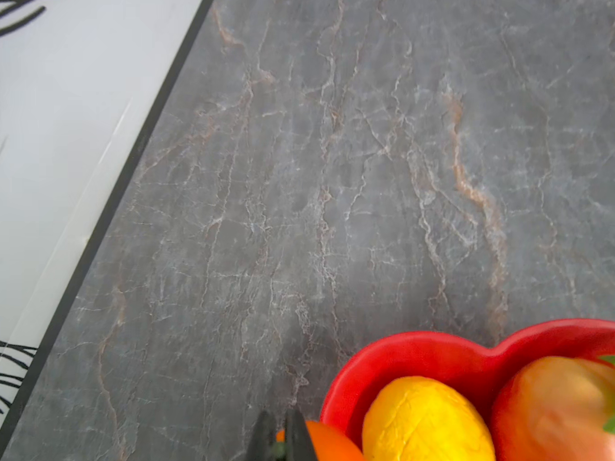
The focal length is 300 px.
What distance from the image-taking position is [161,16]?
0.335m

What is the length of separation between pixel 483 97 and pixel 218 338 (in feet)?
0.834

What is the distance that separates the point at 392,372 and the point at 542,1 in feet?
0.905

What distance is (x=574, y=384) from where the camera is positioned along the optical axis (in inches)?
4.63

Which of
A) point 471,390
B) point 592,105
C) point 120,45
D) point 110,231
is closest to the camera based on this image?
point 471,390

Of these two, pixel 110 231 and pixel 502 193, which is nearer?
pixel 502 193

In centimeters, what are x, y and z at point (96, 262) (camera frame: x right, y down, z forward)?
(-20.0, 2.8, 27.0)

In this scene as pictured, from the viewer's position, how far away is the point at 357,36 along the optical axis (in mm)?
282

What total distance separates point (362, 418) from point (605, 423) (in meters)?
0.090

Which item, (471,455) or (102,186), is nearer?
(471,455)

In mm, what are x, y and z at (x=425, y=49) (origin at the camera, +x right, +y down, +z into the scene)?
(92, -134, 260)

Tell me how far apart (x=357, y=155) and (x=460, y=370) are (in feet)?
0.509

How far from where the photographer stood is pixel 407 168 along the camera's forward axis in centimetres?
23.0

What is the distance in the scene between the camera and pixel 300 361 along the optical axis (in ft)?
0.660

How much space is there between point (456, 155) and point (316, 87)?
0.418 ft

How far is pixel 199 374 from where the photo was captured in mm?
214

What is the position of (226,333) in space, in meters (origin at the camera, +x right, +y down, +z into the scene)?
(-0.061, 0.073, 0.219)

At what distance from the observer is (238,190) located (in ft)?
0.849

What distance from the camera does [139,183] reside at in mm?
288

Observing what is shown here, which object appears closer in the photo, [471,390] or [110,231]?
[471,390]

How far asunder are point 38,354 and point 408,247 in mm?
354

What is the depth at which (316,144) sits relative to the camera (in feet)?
0.839

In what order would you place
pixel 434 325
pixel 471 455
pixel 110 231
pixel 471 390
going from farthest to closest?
pixel 110 231
pixel 434 325
pixel 471 390
pixel 471 455
